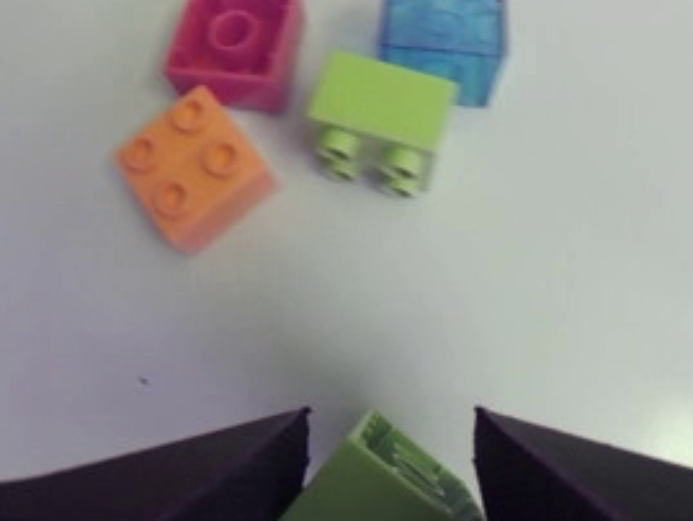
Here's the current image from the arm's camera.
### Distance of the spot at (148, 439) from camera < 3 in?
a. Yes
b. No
b

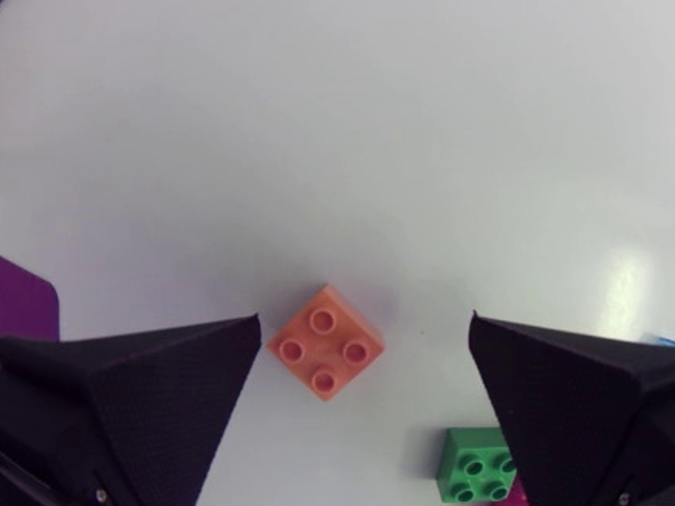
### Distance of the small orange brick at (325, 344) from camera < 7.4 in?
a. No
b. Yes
b

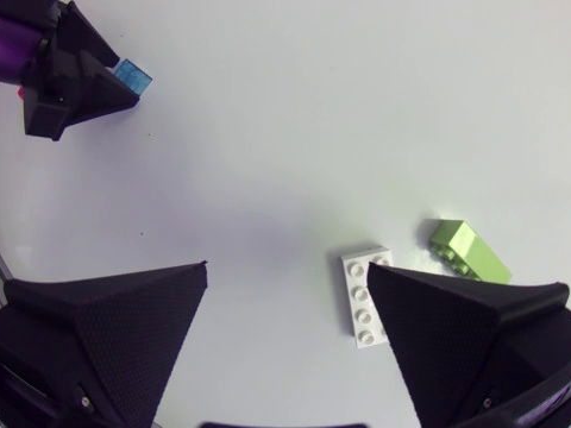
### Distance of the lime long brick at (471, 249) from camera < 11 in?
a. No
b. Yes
b

